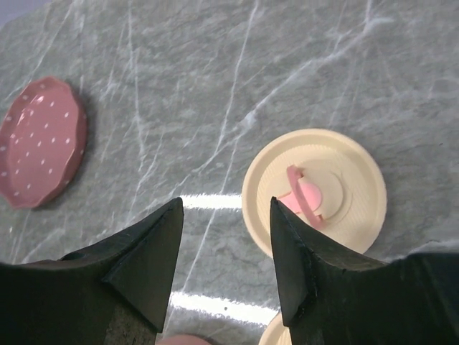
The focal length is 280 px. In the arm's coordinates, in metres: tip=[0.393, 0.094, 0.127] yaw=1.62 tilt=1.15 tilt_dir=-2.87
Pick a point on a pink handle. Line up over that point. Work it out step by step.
Pink handle: at (298, 192)
Spot straight below the gripper: (288, 217)
Gap right in the picture: about 0.023 m
Gap up in the picture: about 0.015 m
Picture right, in the arm's axes = (cos(yaw), sin(yaw)) = (cos(1.62), sin(1.62)) = (-0.049, 0.999)
Picture up, in the arm's axes = (-sin(yaw), cos(yaw)) = (-0.999, -0.049)
Move = gap right * picture right + gap up * picture up = 0.023 * (-0.049, 0.999) + 0.015 * (-0.999, -0.049) = (-0.016, 0.022) m
New position = tip + move = (0.393, 0.094) + (-0.016, 0.022) = (0.377, 0.116) m
Length of the move = sqrt((-0.016)^2 + 0.022^2) = 0.027 m
Lined up before moving (within 0.02 m)? 0.027 >= 0.02, so no
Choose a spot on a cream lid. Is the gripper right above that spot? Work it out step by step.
Cream lid: at (337, 180)
Spot straight below the gripper: (288, 217)
Gap right in the picture: about 0.046 m
Gap up in the picture: about 0.027 m
Picture right, in the arm's axes = (cos(yaw), sin(yaw)) = (cos(1.62), sin(1.62)) = (-0.049, 0.999)
Picture up, in the arm's axes = (-sin(yaw), cos(yaw)) = (-0.999, -0.049)
Move = gap right * picture right + gap up * picture up = 0.046 * (-0.049, 0.999) + 0.027 * (-0.999, -0.049) = (-0.029, 0.045) m
New position = tip + move = (0.393, 0.094) + (-0.029, 0.045) = (0.364, 0.139) m
Length of the move = sqrt((-0.029)^2 + 0.045^2) = 0.054 m
Lined up (within 0.02 m)? 0.054 >= 0.02, so no
